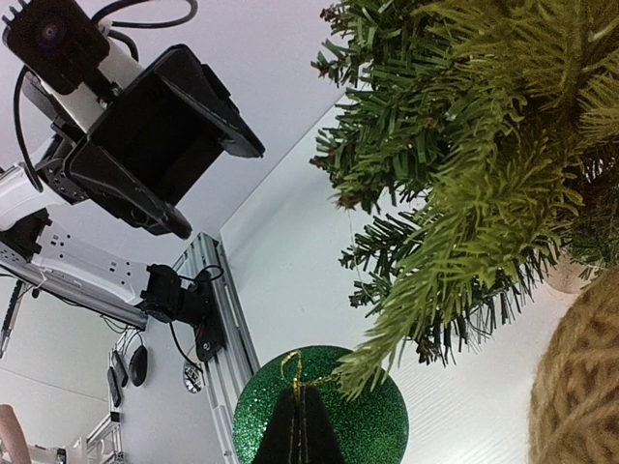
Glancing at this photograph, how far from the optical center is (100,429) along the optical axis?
28.04 inches

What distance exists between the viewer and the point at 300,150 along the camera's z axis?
2.180ft

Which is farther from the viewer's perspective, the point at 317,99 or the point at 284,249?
the point at 317,99

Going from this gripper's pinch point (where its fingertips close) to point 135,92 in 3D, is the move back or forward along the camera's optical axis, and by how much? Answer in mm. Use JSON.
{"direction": "forward", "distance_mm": 55}

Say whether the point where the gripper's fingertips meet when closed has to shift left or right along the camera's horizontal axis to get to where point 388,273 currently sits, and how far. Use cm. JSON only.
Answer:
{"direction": "right", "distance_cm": 4.6}

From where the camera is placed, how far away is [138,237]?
695 millimetres

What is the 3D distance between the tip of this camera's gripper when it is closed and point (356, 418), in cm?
3.0

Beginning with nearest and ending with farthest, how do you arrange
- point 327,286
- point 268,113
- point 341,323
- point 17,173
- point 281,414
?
point 281,414 → point 17,173 → point 341,323 → point 327,286 → point 268,113

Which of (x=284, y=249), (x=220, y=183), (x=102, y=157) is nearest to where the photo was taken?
(x=102, y=157)

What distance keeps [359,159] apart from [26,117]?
653 mm

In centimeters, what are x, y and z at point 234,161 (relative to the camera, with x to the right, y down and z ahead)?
(-14.0, -14.5, 66.3)

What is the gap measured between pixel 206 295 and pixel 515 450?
56.4cm

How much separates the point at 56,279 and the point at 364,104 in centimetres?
82.6

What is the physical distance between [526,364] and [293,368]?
0.262m

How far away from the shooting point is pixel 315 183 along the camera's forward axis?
584 millimetres

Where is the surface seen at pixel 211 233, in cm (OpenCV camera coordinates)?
(-21.0, 0.2, 74.6)

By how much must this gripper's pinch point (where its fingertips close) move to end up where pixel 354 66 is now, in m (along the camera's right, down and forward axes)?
(0.019, -0.111, 0.014)

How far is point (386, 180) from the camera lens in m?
0.099

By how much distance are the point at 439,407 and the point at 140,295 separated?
0.464 meters

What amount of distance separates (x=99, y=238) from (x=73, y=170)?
629 millimetres

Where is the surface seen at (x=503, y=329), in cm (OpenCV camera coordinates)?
(20.0, 9.6, 28.2)

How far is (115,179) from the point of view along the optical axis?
0.419 ft

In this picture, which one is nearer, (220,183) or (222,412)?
(222,412)

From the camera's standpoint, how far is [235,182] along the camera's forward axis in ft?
2.266

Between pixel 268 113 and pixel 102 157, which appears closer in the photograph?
pixel 102 157

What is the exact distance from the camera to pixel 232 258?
661 millimetres

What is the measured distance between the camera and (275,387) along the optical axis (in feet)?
0.386
